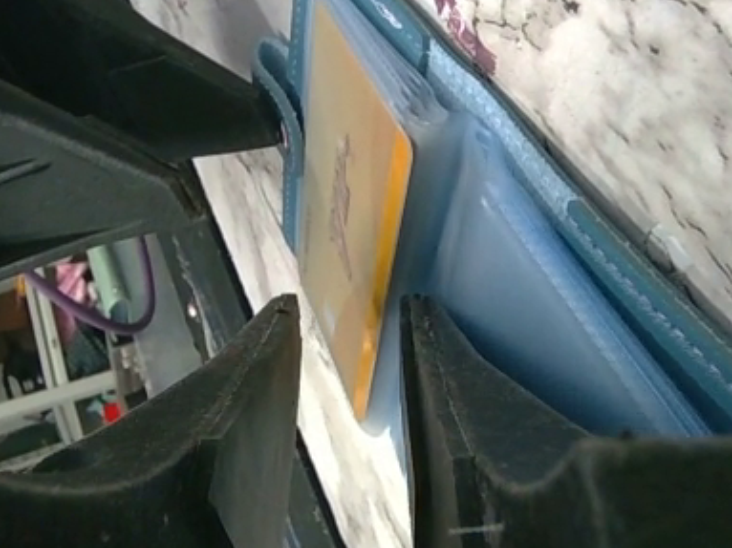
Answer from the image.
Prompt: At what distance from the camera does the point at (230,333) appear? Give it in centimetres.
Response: Its depth is about 37.4 centimetres.

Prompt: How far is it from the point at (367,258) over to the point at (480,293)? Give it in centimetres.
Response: 3.6 centimetres

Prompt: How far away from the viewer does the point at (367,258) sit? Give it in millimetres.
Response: 153 millimetres from the camera.

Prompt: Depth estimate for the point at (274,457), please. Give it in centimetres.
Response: About 11.5 centimetres.

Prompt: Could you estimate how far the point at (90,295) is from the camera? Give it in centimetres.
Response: The camera is 220.5 centimetres from the point at (90,295).

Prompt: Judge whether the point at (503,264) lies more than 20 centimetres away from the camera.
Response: no

